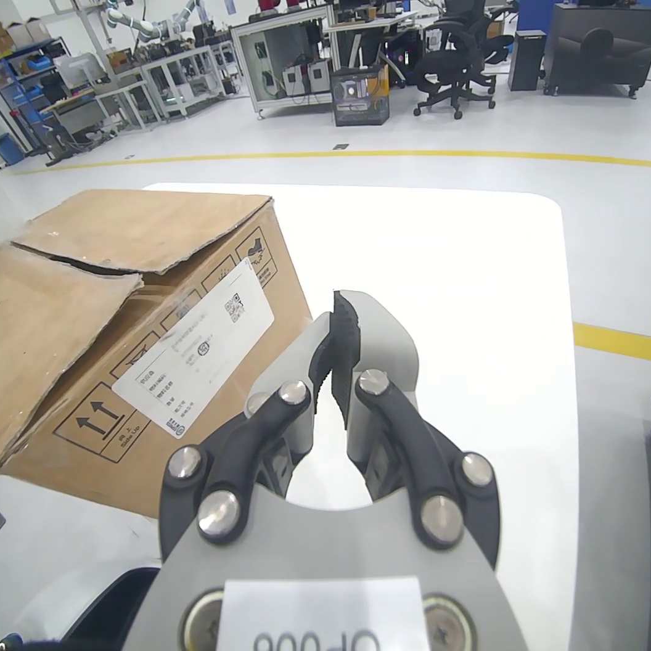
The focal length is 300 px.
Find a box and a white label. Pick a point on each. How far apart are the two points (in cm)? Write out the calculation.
Box: at (89, 301), depth ≈ 17.6 cm
White label: at (182, 372), depth ≈ 20.8 cm
Gap across the image ≈ 6.4 cm
Depth gap = 20.8 - 17.6 = 3.2 cm
Straight-line distance = sqrt(gap across the image^2 + depth gap^2) = sqrt(6.4^2 + 3.2^2) = 7.2 cm
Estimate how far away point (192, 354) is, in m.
0.213
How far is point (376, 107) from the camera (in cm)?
258.6
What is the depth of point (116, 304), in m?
0.167
